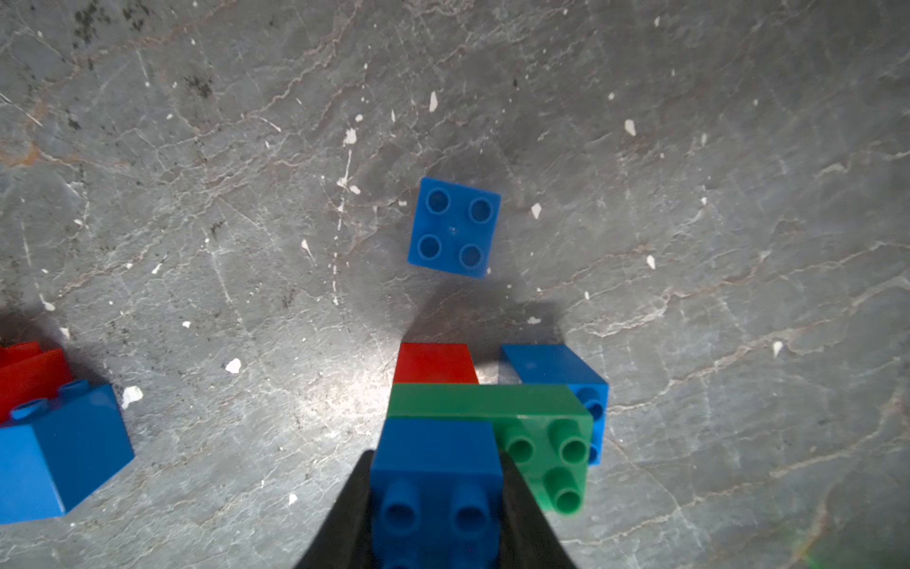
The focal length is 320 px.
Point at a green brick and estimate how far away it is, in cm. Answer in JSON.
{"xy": [541, 421], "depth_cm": 9.1}
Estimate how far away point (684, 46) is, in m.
0.128
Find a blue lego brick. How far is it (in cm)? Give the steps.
Pixel: (456, 214)
Opposite edges: (414, 220), (492, 236)
Apparent size = √((492 - 414)² + (236 - 220)²) = 80 px
True size ≈ 2.9 cm
Distance = focal length · true size / apparent size = 320 · 2.9 / 80 = 11.6 cm
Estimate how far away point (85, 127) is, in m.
0.122
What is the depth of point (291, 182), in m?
0.130
